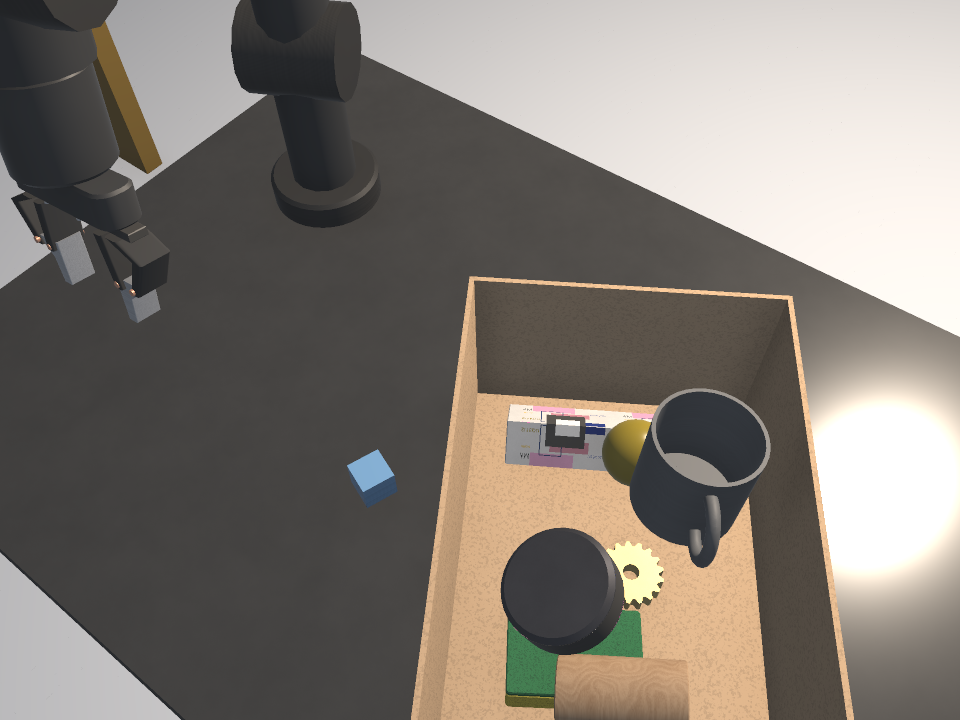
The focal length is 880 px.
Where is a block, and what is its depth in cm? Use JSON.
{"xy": [372, 478], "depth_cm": 77.2}
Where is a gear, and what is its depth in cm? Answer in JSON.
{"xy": [643, 572], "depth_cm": 73.2}
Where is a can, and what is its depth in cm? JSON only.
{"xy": [562, 591], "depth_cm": 61.8}
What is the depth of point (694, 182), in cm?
194.5
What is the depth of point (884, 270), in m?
1.787
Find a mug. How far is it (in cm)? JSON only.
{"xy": [705, 452], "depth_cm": 69.7}
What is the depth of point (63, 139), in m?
0.486
